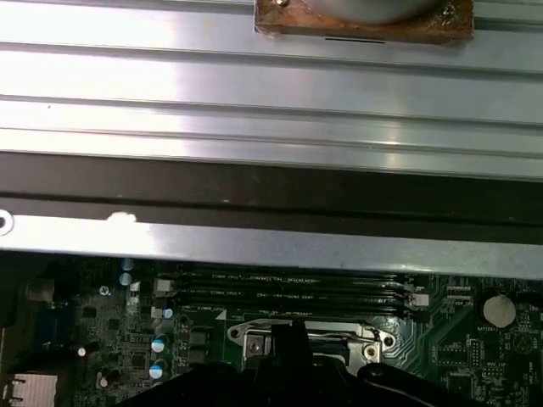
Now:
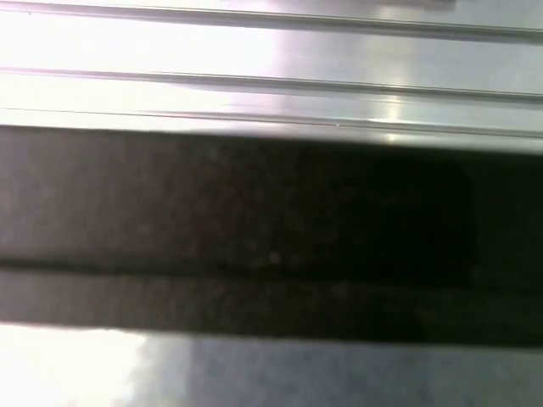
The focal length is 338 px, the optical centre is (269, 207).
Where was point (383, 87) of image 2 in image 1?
[397, 117]
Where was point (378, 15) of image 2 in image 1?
[393, 58]
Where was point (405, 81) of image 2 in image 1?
[415, 112]
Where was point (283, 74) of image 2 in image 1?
[316, 106]
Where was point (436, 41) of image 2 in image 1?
[440, 79]
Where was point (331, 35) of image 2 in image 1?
[355, 74]
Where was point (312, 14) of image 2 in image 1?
[339, 57]
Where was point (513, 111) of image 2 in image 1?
[505, 136]
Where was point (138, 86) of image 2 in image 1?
[195, 116]
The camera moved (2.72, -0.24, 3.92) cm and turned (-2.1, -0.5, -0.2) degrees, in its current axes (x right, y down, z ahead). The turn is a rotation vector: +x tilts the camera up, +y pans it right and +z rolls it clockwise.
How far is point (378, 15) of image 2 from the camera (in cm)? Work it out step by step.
Match in image 1: (393, 58)
Lens distortion: small
Without the rotation = (393, 58) rotated by (2.1, 0.5, 0.2) degrees = (399, 43)
Shift in y = 43 - 15 = 28 px
Pixels from centre = 43 - 207 = -164 px
Depth = (focal length * move down - pixels from centre * move ahead) / shift = (338 * (-0.24) - (-164) * 3.92) / 28 = (-81.12 - (-642.88)) / 28 = 561.76 / 28 = 20.1 cm
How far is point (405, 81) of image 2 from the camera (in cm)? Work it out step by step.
Match in image 1: (415, 112)
Lens distortion: small
Without the rotation = (415, 112) rotated by (2.1, 0.5, 0.2) degrees = (421, 99)
Shift in y = 99 - 81 = 18 px
Pixels from centre = 99 - 207 = -108 px
Depth = (focal length * move down - pixels from centre * move ahead) / shift = (338 * (-0.24) - (-108) * 3.92) / 18 = (-81.12 - (-423.36)) / 18 = 342.24 / 18 = 19.0 cm
